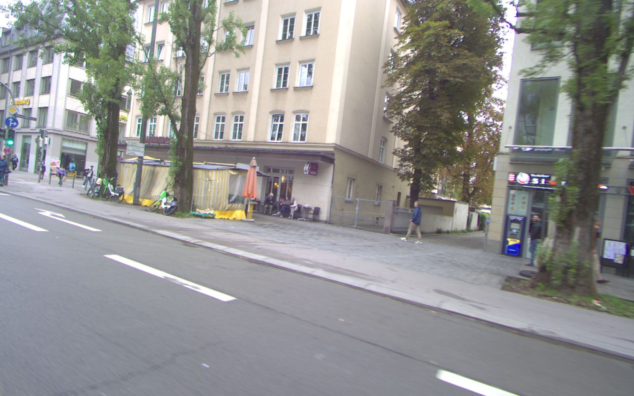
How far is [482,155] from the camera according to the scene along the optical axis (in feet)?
127

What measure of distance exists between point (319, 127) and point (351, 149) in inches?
96.5

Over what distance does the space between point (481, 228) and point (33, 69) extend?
184ft

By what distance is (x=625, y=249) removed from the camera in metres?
12.6

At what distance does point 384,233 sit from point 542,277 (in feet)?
29.5

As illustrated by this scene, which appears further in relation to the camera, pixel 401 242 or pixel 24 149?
pixel 24 149

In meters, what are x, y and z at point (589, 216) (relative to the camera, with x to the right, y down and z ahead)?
(6.12, 0.40, 7.81)

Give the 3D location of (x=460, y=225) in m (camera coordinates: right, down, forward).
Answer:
(12.87, 2.35, 31.28)

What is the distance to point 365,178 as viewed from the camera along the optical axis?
23.2 meters

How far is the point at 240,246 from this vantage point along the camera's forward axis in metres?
9.41

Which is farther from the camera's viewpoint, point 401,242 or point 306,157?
point 306,157

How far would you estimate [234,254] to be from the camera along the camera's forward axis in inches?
342

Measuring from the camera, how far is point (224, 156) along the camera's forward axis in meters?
23.8

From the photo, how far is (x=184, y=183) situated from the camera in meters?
15.3

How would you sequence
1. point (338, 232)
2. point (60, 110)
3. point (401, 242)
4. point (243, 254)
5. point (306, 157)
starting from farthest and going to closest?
point (60, 110), point (306, 157), point (338, 232), point (401, 242), point (243, 254)

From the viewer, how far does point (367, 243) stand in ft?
42.9

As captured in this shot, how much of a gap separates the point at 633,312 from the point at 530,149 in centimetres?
881

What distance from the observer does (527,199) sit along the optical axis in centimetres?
1447

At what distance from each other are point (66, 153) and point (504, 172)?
4933 cm

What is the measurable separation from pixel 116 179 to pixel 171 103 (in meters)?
6.67

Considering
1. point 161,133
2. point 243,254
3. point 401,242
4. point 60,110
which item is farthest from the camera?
point 60,110

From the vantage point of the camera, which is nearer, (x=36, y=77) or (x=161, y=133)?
(x=161, y=133)

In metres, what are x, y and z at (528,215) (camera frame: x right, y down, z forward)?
(8.71, 0.70, 14.39)
